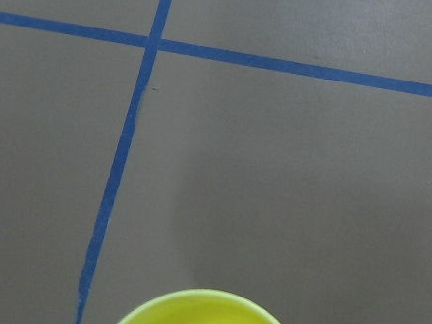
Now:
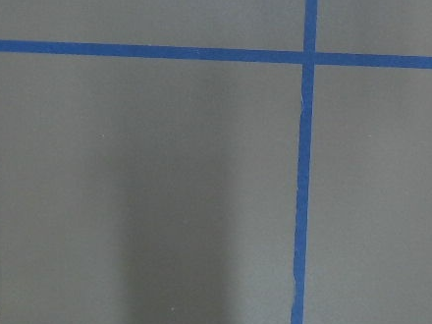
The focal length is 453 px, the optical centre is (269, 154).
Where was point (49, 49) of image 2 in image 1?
[375, 82]
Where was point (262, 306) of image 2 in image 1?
out of view
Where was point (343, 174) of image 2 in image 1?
out of view
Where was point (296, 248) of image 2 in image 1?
out of view
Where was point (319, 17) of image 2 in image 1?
out of view
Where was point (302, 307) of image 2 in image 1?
out of view
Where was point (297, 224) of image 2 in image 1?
out of view
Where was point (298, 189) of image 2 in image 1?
out of view
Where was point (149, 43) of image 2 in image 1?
out of view
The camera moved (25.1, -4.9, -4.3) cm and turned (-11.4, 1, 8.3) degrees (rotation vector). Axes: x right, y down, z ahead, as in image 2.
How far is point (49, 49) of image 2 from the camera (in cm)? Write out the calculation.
In image 1: (375, 82)
Lens distortion: small
Without the rotation = (375, 82) rotated by (11.4, -1, -8.3) degrees = (354, -29)
Disparity in x = 354 - 49 = 305 px
Pixels from centre = 354 - 269 = 85 px
Depth = (focal length · move right - pixels from centre · move ahead) / disparity = (453 · 25.1 - 85 · (-4.3)) / 305 = (11370.3 - (-365.5)) / 305 = 11735.8 / 305 = 38.5 cm
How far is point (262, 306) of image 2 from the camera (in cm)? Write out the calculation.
In image 1: out of view, so can't triangulate
Estimated depth ≈ 38.1 cm
